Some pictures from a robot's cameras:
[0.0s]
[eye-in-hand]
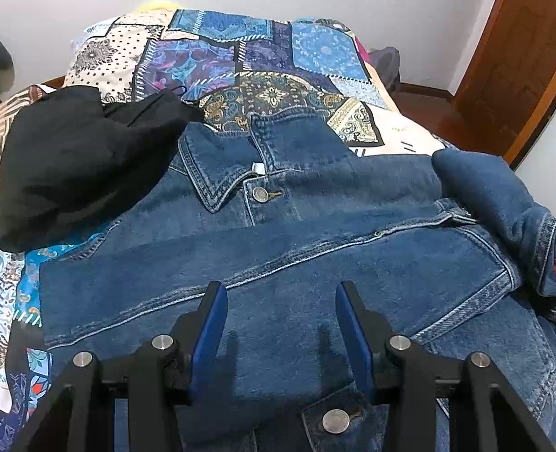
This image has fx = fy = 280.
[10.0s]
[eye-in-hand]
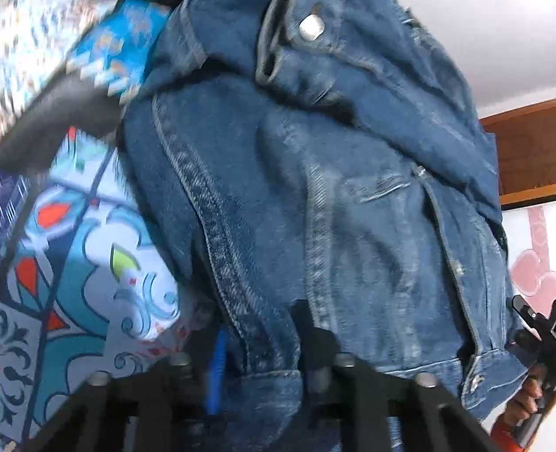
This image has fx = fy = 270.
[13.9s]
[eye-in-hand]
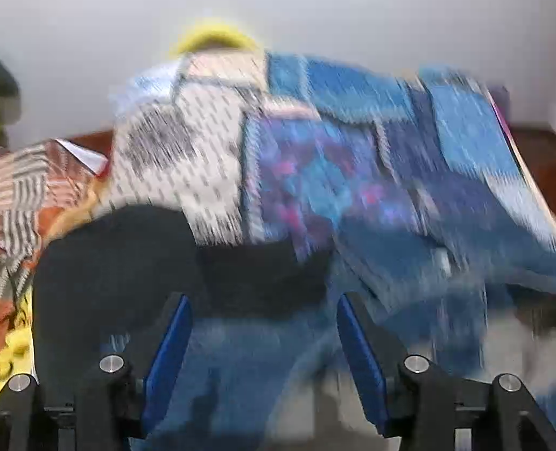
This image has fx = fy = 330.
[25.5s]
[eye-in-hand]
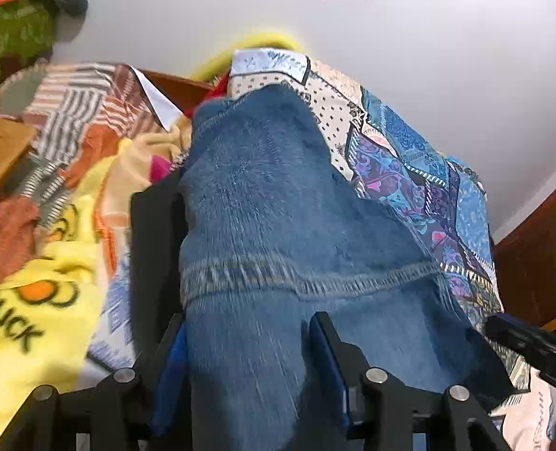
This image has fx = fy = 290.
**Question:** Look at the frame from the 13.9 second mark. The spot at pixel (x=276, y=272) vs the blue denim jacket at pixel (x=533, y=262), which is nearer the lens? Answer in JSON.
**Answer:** {"value": "blue denim jacket at pixel (x=533, y=262)"}

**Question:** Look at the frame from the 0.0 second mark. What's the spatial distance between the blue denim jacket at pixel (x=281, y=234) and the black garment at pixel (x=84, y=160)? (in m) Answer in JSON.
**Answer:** {"value_m": 0.213}

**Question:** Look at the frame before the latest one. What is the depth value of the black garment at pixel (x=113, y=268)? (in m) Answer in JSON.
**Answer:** {"value_m": 0.262}

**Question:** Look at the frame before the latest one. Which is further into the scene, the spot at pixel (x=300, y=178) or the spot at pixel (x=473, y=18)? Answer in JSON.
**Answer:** {"value": "spot at pixel (x=473, y=18)"}

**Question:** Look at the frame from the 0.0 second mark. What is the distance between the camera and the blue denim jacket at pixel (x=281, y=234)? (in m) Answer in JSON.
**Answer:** {"value_m": 0.234}

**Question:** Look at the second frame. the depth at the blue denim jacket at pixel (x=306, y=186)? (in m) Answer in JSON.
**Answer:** {"value_m": 0.138}

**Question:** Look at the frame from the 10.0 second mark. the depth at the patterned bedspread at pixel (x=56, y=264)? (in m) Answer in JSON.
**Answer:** {"value_m": 0.095}

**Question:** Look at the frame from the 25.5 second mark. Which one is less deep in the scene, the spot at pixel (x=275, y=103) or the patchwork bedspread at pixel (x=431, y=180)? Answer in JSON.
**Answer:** {"value": "spot at pixel (x=275, y=103)"}

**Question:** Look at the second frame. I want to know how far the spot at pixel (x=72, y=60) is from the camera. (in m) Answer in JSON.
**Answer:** {"value_m": 0.103}

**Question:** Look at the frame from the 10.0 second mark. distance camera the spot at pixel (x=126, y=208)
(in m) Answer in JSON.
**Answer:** {"value_m": 0.126}

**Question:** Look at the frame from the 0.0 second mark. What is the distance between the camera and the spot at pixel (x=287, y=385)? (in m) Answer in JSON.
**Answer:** {"value_m": 0.151}

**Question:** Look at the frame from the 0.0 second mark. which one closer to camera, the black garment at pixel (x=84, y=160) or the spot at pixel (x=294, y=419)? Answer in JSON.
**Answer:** {"value": "spot at pixel (x=294, y=419)"}

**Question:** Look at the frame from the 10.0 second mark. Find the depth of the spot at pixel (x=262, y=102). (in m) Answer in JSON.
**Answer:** {"value_m": 0.155}

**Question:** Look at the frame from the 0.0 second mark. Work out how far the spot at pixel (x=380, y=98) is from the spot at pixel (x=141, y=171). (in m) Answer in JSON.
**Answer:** {"value_m": 0.532}

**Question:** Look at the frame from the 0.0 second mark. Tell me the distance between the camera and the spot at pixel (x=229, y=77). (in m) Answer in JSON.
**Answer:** {"value_m": 0.366}

